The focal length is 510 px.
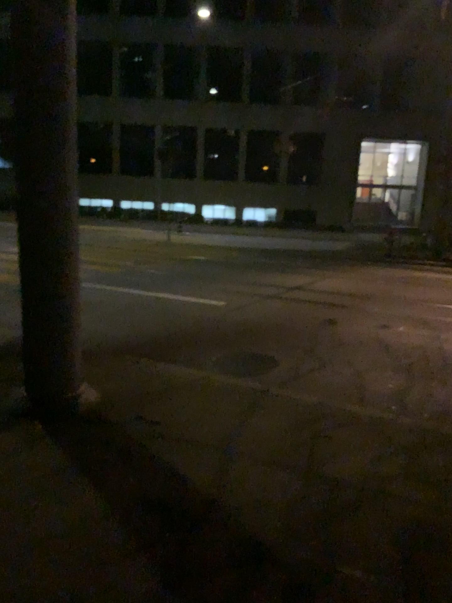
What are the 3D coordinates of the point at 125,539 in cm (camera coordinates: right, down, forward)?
(-43, 104, 217)

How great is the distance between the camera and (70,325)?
3.58 m

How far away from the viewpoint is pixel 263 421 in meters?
3.47

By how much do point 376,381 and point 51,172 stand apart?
10.9 feet

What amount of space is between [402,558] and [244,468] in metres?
0.93

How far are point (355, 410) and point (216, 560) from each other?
6.92 feet

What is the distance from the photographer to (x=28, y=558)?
2043mm

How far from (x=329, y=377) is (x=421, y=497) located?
7.36 feet

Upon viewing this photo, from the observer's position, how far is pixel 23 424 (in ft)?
11.1

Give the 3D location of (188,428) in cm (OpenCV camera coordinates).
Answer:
(-24, 87, 328)

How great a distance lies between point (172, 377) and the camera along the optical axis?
4406 mm

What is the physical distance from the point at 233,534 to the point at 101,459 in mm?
978

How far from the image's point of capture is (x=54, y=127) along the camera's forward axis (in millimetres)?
3230

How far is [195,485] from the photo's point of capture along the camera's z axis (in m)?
2.57

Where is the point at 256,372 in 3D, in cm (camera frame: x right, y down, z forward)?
(29, 72, 470)

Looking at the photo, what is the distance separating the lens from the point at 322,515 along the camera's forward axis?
2340 millimetres

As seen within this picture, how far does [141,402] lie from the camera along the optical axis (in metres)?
3.75

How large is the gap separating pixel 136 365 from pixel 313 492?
2.53 m
